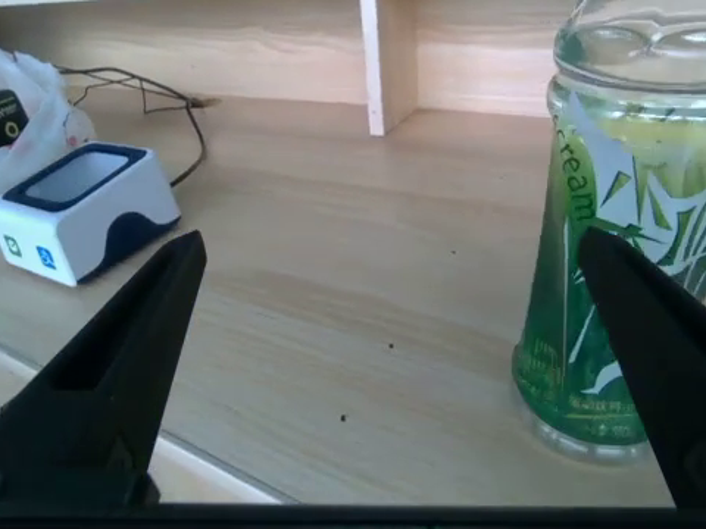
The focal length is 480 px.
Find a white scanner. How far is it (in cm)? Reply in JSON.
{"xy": [75, 219], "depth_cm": 34.6}
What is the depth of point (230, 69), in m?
0.744
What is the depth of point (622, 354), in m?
0.099
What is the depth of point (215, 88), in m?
0.780
